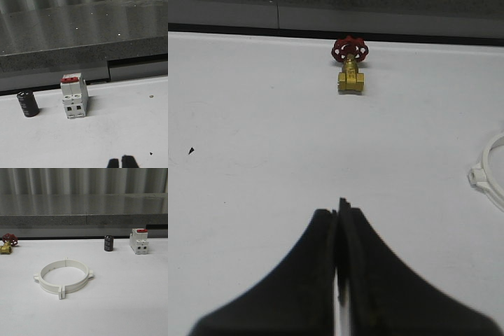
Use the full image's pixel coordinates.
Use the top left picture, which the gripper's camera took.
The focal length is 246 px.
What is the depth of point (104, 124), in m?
0.439
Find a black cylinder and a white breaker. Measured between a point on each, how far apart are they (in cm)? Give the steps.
Black cylinder: pixel (27, 104), depth ≈ 47.5 cm
White breaker: pixel (74, 97), depth ≈ 44.7 cm
Difference across the image ≈ 9.6 cm
Depth difference = 47.5 - 44.7 = 2.8 cm
Straight-line distance = √(difference across the image² + depth difference²) = √(9.6² + 2.8²) = 10.0 cm
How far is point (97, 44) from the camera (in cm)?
51.7
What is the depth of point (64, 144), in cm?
40.3
